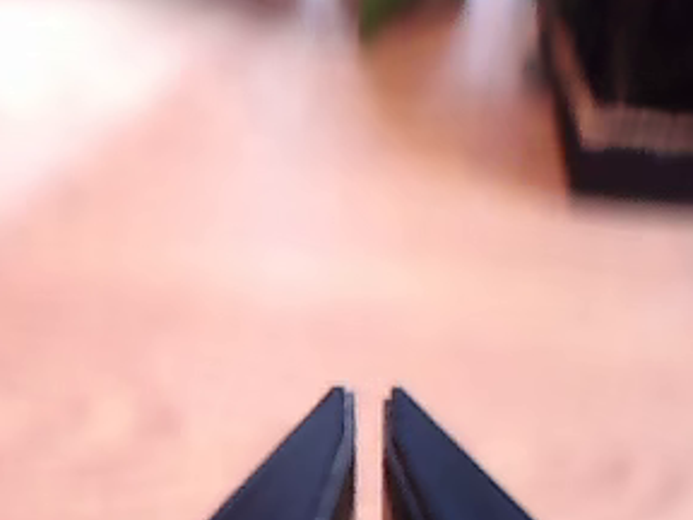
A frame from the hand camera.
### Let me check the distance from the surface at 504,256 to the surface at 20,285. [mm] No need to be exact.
The distance separating the surface at 504,256 and the surface at 20,285 is roughly 161 mm.

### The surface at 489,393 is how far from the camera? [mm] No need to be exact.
From the lens, the surface at 489,393 is about 337 mm away.

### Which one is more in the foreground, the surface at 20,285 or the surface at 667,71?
Out of the surface at 20,285 and the surface at 667,71, closest to the camera is the surface at 20,285.

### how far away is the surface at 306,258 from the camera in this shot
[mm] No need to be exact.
Looking through the camera, the surface at 306,258 is about 371 mm away.

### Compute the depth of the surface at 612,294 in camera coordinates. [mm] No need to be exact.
The surface at 612,294 lies at roughly 365 mm from the camera.

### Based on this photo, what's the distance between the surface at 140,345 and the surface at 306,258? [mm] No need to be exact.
From the surface at 140,345 to the surface at 306,258 it is 63 mm.

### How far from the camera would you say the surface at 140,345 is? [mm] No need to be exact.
The z-distance from the camera to the surface at 140,345 is 345 mm.

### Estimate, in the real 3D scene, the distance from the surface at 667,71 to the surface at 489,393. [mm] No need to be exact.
The distance of the surface at 667,71 from the surface at 489,393 is about 158 mm.

